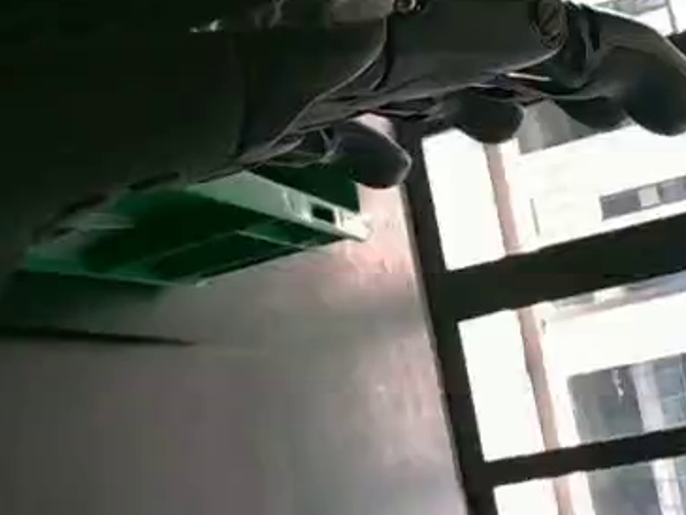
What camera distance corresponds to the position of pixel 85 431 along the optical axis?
1.094 feet

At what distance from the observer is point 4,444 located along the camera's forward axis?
0.297 metres

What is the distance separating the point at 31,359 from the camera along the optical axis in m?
0.319

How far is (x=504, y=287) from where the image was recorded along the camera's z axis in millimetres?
2775

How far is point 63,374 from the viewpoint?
33.3 cm

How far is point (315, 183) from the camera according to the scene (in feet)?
1.360
